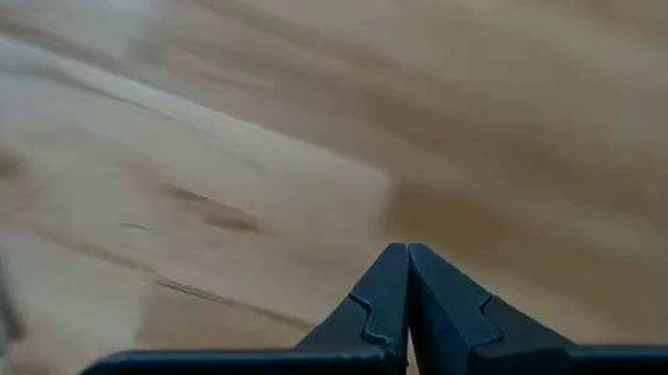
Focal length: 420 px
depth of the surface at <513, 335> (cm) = 5.9
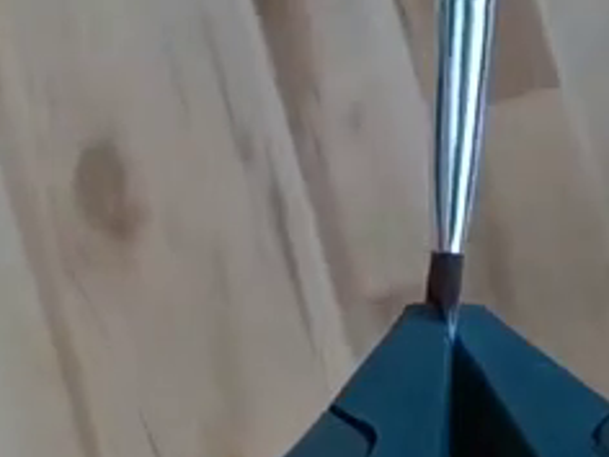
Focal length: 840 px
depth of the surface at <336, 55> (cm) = 27.3
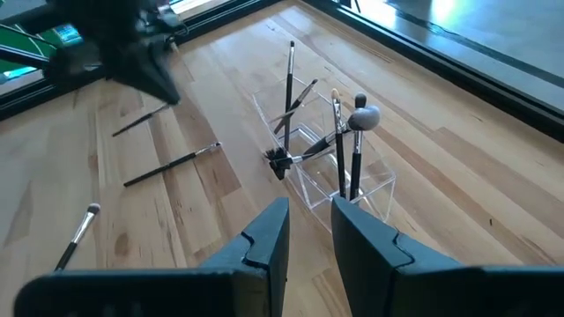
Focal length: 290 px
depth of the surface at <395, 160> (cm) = 33.4
